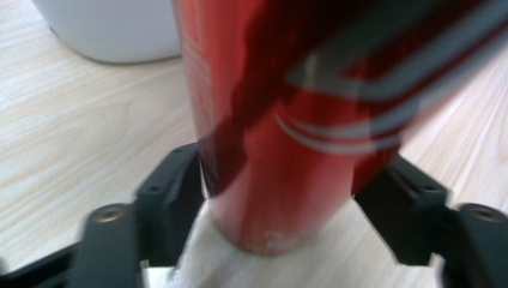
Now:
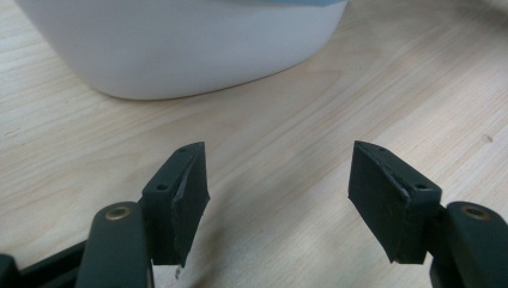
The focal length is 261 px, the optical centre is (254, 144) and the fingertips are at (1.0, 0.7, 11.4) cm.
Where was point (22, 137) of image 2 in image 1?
[24, 97]
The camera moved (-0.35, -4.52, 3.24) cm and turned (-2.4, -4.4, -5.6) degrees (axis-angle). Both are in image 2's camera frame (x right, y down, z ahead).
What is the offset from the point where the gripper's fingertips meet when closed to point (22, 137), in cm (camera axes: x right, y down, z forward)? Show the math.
Match in image 1: (24, 97)
Lens distortion: small
Corrected for the turn = (24, 97) rotated by (2.4, 4.4, 5.6) degrees = (61, 69)
Disparity in y = 69 - 137 = -68 px
Pixels from centre = 69 - 144 = -75 px
Depth = (focal length × move down - pixels from centre × move ahead) / disparity = (261 × (-4.52) - (-75) × 3.24) / (-68) = (-1179.72 - (-243)) / (-68) = -936.72 / (-68) = 13.8 cm
Right of the camera = (x - centre x) × depth / focal length = (22 - 254) × 13.8 / 261 = -12.3 cm
Down from the camera = (y - centre y) × depth / focal length = (137 - 144) × 13.8 / 261 = -0.4 cm
From the fingertips = (right, down, depth) - fingertips = (-12.3, -0.4, 13.8) - (1.0, 0.7, 11.4) = (-13.3, -1.1, 2.4) cm
If I closed now, would that point be between the fingertips? no
